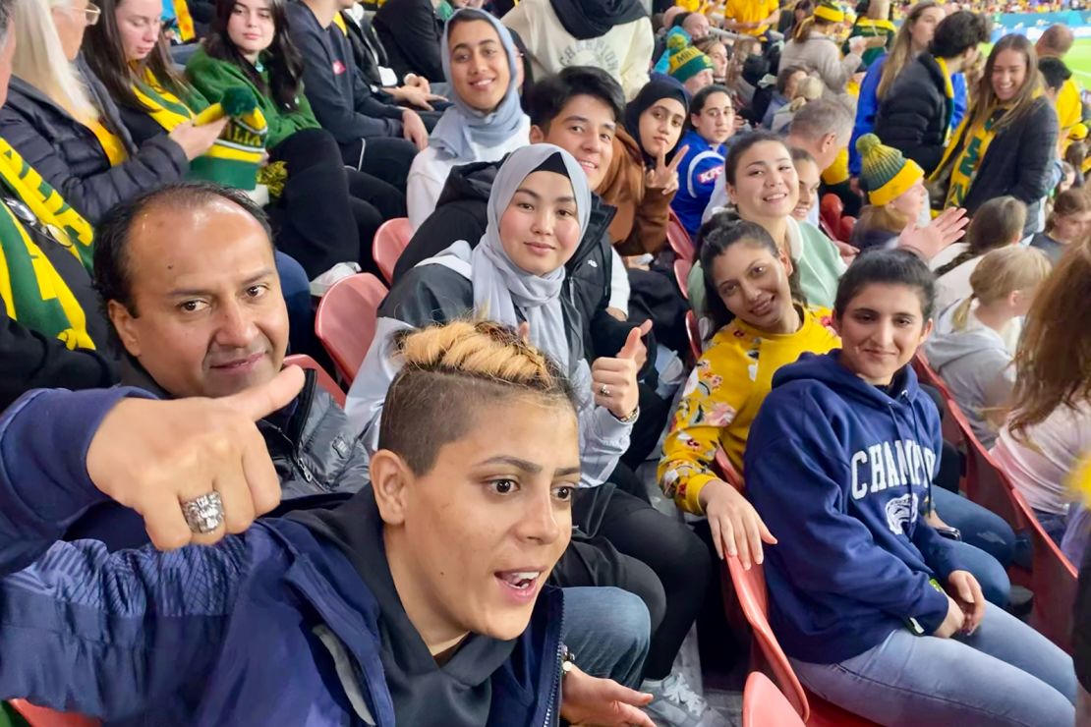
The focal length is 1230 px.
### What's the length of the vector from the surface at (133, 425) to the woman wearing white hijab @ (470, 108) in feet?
6.5 feet

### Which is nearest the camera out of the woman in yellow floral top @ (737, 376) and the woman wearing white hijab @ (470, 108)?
The woman in yellow floral top is the nearer one.

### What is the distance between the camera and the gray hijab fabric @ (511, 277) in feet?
It's 7.4 feet away.

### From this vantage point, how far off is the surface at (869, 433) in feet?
The depth is 6.8 feet.

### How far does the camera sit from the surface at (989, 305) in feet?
I'd say 9.2 feet.

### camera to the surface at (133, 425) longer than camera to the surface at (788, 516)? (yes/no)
No.

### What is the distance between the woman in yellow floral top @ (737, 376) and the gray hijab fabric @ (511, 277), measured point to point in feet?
Estimated: 1.6 feet.

